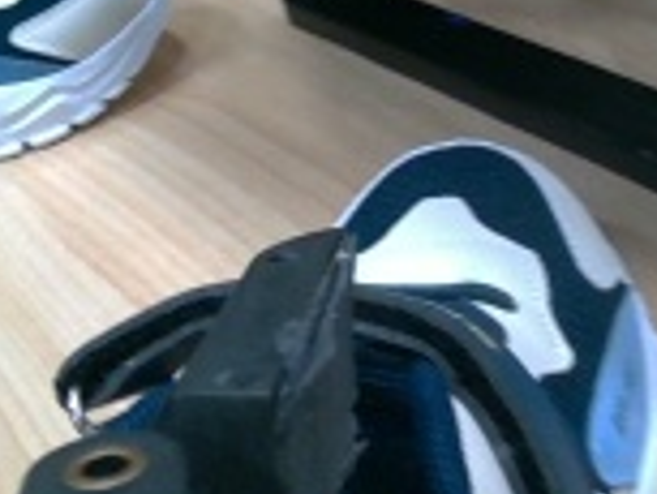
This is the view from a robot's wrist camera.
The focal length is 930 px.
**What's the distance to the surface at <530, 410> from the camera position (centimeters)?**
12.1 cm from the camera.

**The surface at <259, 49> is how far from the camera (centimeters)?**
About 38.9 cm.

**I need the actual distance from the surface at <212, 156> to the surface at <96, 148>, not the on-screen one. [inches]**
Approximately 2.1 in.

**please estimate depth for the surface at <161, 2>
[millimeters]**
387 mm, roughly.

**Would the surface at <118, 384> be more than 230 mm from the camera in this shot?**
No.

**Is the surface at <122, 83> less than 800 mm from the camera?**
Yes.

